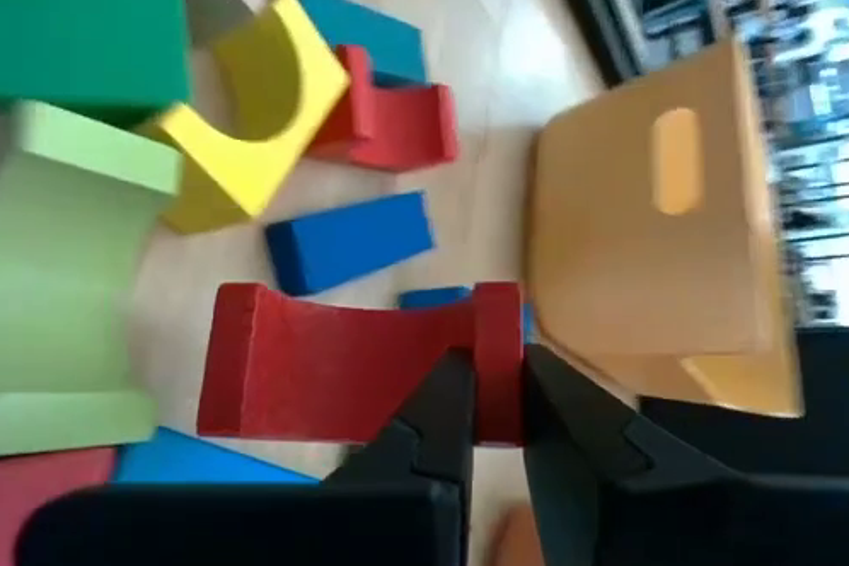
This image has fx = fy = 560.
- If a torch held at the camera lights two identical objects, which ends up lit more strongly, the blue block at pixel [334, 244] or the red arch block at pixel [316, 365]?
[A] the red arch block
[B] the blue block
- [A] the red arch block
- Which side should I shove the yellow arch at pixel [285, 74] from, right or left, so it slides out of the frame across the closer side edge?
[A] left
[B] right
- [B] right
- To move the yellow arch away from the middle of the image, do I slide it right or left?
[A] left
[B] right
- [A] left
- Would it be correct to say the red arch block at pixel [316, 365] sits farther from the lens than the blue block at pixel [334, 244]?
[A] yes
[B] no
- [B] no
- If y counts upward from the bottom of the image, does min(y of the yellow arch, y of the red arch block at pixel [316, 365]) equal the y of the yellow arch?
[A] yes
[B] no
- [B] no
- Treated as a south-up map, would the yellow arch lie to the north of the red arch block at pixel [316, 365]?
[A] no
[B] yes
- [A] no
